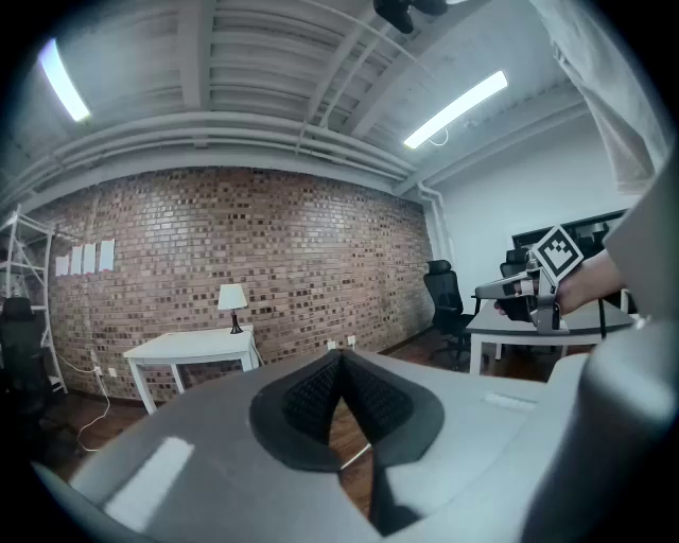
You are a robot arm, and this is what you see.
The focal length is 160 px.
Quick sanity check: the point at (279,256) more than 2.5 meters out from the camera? no
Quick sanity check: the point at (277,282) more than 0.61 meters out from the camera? yes
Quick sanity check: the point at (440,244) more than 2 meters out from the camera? yes
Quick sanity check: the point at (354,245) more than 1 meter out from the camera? yes
